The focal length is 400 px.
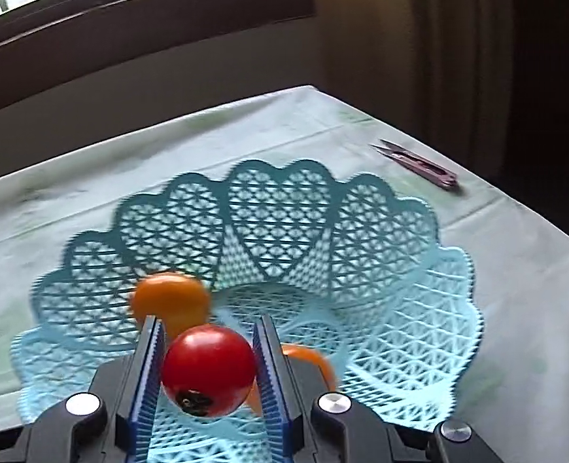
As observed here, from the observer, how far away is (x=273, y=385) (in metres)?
0.09

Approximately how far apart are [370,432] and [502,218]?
261 mm

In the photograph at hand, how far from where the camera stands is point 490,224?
0.897ft

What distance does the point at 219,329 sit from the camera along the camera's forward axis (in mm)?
112

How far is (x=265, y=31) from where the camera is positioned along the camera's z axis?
0.73 m

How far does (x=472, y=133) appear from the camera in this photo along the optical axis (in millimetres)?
922

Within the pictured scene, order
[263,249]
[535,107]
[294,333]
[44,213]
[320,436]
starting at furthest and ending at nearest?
[535,107] → [44,213] → [263,249] → [294,333] → [320,436]

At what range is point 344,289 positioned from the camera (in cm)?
23.1

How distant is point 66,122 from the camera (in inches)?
25.18

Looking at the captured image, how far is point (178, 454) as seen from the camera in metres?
0.15

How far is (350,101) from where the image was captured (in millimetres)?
847

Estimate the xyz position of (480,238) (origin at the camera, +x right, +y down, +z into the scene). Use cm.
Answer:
(14.2, 0.5, 26.4)

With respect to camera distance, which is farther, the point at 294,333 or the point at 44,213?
the point at 44,213

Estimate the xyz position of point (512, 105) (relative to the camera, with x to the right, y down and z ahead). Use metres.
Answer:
(0.839, -0.435, 1.227)

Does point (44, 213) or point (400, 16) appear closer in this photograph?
point (44, 213)

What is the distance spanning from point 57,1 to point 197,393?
0.83m

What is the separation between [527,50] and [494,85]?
524 millimetres

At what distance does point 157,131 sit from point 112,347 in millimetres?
307

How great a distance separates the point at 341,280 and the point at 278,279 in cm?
4.0

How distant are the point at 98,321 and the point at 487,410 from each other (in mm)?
211

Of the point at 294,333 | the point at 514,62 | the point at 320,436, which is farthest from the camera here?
the point at 514,62

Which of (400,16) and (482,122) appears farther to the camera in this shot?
(482,122)

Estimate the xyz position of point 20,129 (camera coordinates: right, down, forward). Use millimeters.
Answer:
(-474, -190, 603)
